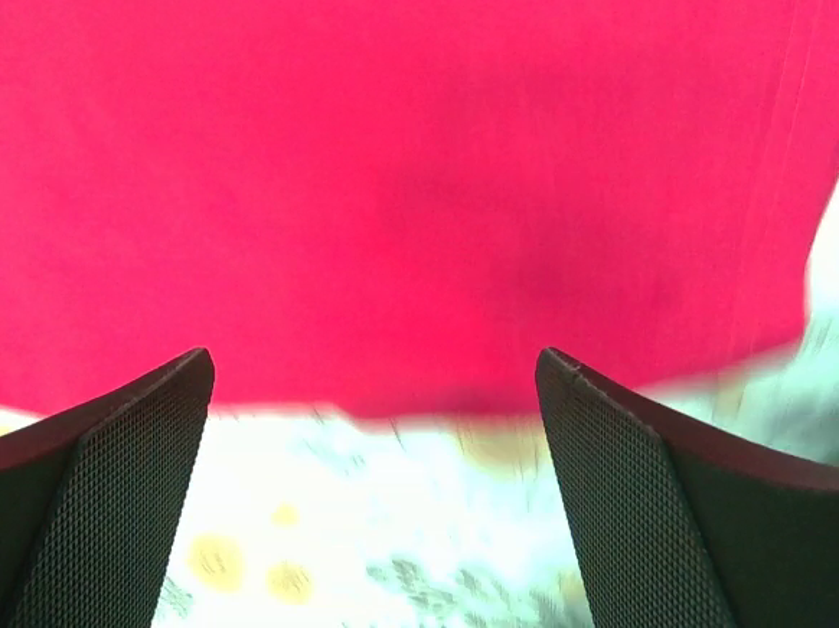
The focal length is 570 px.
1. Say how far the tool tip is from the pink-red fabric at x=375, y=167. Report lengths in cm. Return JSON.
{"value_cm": 12.2}
